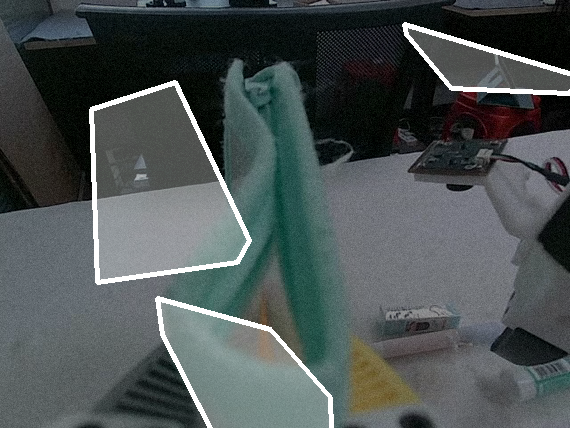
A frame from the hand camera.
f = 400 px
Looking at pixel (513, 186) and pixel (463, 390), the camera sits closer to pixel (513, 186).
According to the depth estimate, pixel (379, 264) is 37.2 cm from the camera.
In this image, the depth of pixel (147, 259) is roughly 38.9 cm.
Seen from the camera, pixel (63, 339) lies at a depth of 31.6 cm.
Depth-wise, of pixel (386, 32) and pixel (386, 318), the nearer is pixel (386, 318).
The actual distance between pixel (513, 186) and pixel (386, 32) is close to 41.3 cm.
